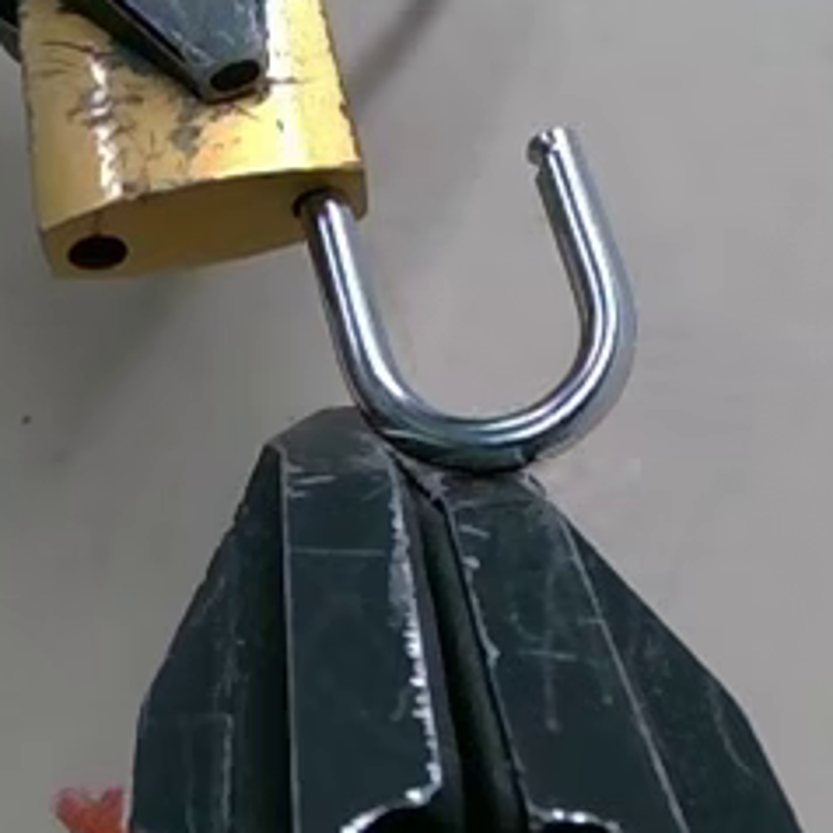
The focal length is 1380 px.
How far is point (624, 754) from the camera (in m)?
0.065
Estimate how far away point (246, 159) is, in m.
0.104
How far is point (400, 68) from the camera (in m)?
0.247
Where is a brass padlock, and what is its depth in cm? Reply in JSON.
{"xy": [152, 173], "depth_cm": 10.3}
